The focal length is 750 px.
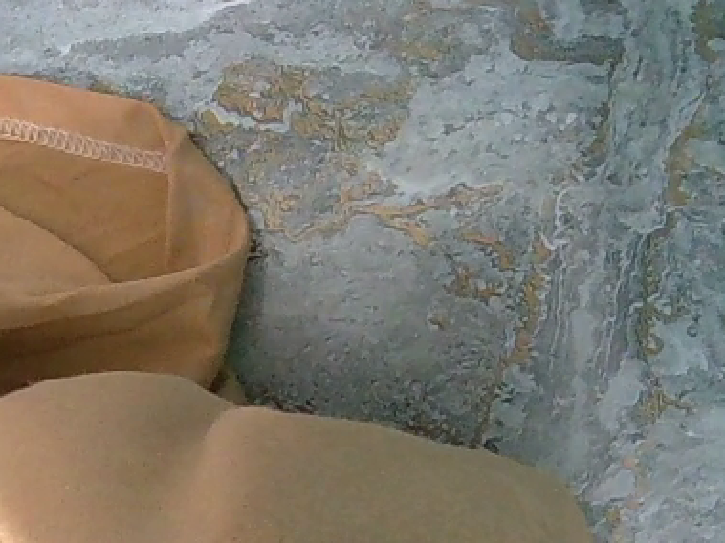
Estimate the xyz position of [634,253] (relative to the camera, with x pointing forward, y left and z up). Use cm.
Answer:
(18.3, -6.3, 0.4)

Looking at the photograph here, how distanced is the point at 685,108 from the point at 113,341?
0.486 feet

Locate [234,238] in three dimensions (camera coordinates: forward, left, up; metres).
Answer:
(0.190, 0.033, 0.008)

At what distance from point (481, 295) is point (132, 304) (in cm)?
8.7

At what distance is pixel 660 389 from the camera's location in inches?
7.16

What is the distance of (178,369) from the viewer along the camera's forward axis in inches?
7.32

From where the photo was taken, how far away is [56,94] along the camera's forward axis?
19.8 cm

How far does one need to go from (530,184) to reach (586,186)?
0.013 m

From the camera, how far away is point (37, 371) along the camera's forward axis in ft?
0.629

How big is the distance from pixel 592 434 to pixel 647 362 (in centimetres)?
2.1

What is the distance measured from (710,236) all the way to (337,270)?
0.087 meters

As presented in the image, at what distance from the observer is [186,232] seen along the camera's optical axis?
19.2 cm

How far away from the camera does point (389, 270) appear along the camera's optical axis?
190mm

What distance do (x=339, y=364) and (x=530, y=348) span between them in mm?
47

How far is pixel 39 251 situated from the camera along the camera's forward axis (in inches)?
7.69

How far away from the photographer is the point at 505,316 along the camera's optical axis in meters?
0.186

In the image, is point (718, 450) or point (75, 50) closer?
point (718, 450)

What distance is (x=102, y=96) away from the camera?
196 mm

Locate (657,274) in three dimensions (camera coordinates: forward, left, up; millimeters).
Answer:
(182, -68, -1)
